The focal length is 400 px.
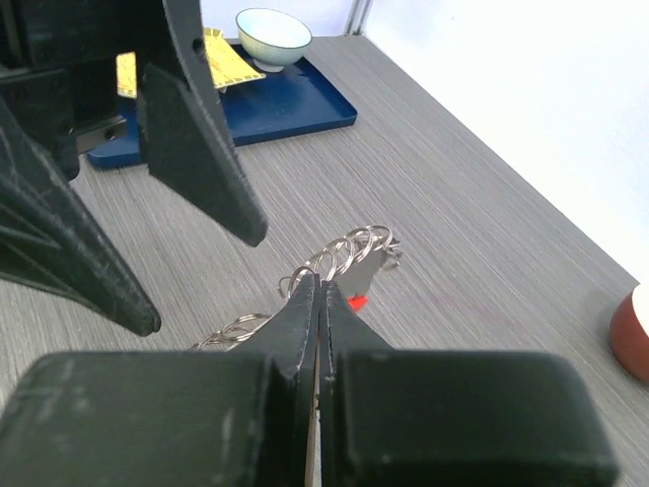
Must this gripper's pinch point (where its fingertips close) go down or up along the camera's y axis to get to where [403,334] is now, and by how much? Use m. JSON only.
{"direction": "down", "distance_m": 0.069}

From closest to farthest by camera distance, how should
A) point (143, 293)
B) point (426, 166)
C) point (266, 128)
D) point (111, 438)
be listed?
point (111, 438)
point (143, 293)
point (266, 128)
point (426, 166)

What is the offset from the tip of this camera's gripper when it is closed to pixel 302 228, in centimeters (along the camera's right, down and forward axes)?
(-2.2, -3.3, 27.8)

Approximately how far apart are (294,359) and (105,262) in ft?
0.252

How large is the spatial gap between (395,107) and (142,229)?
45.0 centimetres

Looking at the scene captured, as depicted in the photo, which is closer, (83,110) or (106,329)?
(83,110)

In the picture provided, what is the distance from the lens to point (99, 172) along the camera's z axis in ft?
1.309

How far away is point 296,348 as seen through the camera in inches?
3.30

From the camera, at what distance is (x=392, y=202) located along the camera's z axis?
0.495 meters

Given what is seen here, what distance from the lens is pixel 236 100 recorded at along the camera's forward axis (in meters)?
0.535

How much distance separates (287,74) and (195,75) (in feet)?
1.641

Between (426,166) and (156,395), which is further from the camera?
(426,166)

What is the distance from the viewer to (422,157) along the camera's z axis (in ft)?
1.889

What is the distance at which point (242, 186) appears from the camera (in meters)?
0.167

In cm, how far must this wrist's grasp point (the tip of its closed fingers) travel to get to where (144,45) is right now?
11.6

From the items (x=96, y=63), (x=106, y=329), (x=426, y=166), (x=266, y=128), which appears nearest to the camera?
(x=96, y=63)

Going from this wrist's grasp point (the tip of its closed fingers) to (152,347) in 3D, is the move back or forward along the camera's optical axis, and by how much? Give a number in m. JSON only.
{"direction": "forward", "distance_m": 0.157}

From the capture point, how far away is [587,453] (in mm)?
30

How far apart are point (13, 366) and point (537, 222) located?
0.596 meters

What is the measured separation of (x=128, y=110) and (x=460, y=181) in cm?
44.0

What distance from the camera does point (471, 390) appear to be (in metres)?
0.033

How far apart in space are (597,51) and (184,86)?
0.590 m

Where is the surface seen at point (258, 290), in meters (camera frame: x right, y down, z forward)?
(-0.062, 0.044, 0.364)

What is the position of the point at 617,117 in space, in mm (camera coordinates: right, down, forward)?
(389, -168, 525)

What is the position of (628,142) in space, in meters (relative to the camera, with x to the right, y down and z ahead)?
(0.403, -0.134, 0.524)

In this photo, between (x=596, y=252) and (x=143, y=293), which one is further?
(x=596, y=252)

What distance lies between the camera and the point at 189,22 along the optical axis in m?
0.149
